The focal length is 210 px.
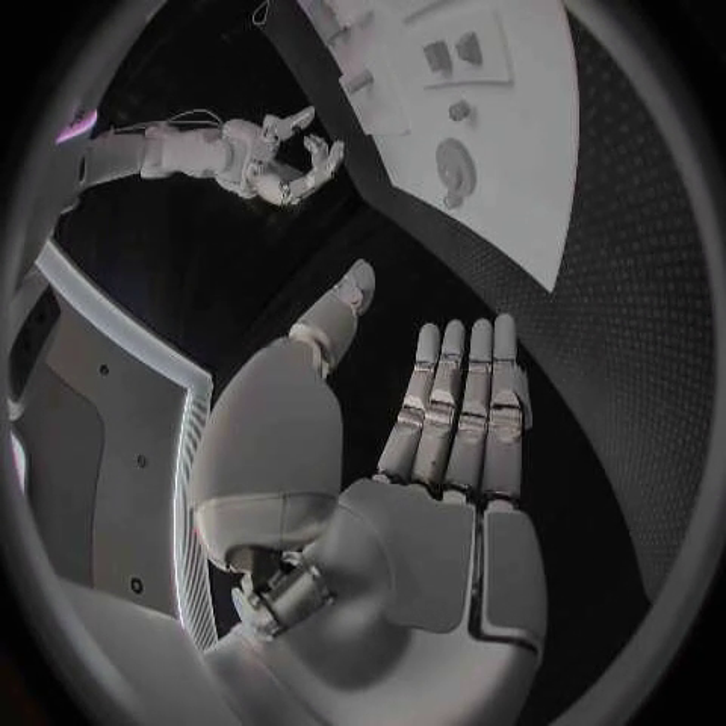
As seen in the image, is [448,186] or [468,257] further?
[468,257]

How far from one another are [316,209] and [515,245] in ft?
4.703

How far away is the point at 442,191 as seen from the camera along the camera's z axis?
10.30 inches

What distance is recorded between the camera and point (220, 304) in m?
1.427

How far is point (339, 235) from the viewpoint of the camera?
1493 mm

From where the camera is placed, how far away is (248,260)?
1.310 metres

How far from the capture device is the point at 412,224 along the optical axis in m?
0.460

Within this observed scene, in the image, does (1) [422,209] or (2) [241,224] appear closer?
(1) [422,209]

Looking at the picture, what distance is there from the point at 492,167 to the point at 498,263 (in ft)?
0.404

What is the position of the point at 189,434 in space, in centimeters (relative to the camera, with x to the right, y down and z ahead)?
(-162.1, 52.4, 145.3)

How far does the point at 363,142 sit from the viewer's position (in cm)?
37.1

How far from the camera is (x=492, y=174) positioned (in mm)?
157

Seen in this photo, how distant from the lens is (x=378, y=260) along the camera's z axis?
1.165 metres

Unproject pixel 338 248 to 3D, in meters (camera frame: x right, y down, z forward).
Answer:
(-0.205, -0.694, 1.454)

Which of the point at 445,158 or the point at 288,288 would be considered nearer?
the point at 445,158

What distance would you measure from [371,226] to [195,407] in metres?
2.069

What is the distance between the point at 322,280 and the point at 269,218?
517 mm

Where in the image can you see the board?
(515, 89)
